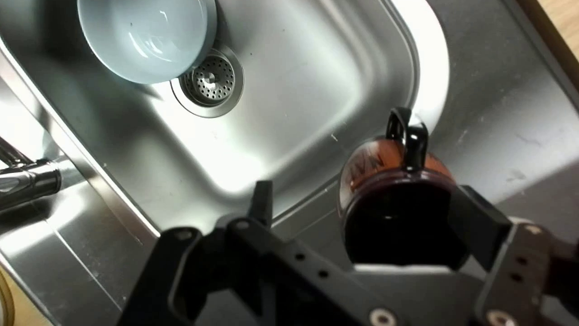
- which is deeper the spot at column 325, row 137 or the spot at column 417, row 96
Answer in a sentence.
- The spot at column 325, row 137 is further.
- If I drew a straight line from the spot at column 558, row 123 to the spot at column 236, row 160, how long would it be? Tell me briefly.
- About 37.9 centimeters, straight-line.
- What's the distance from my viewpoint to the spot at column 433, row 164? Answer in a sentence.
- Its depth is about 22.5 centimeters.
